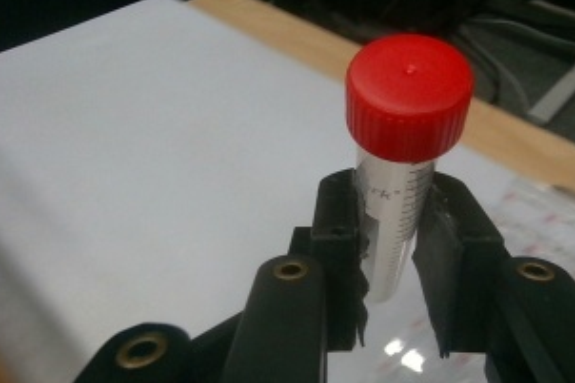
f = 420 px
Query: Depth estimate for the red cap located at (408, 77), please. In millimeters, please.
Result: ~57 millimeters
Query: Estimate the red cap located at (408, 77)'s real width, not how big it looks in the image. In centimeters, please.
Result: ~1.7 centimeters
